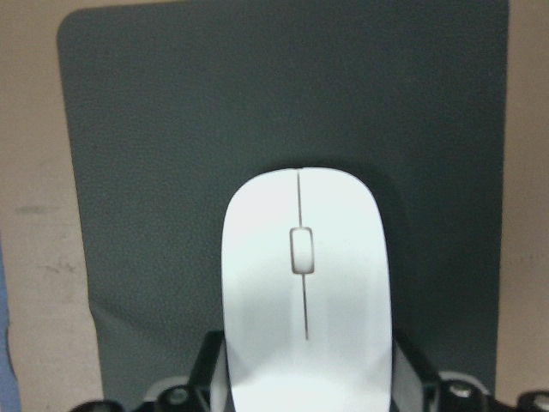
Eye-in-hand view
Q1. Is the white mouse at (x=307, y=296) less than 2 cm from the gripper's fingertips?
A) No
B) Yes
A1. A

